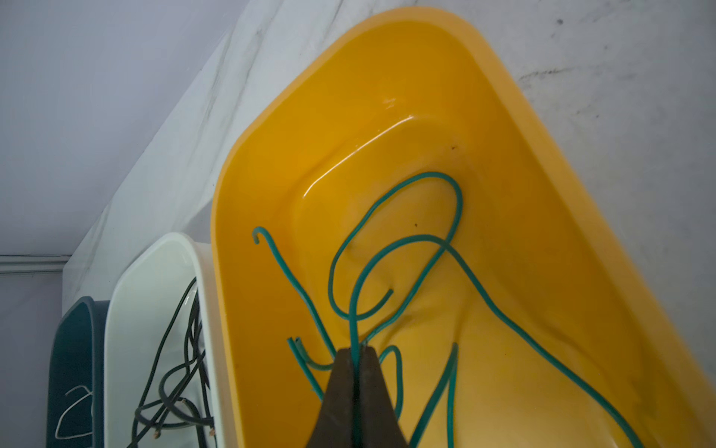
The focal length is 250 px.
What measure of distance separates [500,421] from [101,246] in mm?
625

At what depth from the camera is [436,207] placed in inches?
5.76

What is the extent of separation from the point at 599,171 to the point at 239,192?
190mm

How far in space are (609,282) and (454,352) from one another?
89 mm

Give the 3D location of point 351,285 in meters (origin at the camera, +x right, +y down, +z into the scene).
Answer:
(-0.002, 0.044, 0.170)

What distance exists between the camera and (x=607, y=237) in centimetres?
6.2

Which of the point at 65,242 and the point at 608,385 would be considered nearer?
the point at 608,385

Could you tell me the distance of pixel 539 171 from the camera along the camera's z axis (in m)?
0.073

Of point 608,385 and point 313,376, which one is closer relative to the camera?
point 608,385

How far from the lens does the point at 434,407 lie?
13.2 cm

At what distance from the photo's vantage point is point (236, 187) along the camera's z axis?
159 mm

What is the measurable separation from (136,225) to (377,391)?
1.499 feet

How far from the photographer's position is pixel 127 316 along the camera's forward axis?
0.769ft

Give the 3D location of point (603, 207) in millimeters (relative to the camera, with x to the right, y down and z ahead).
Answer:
(109, -4, 110)

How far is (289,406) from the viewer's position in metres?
0.140

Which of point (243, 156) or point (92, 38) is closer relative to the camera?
point (243, 156)

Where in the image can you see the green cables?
(422, 236)

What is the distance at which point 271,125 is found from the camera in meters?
0.143
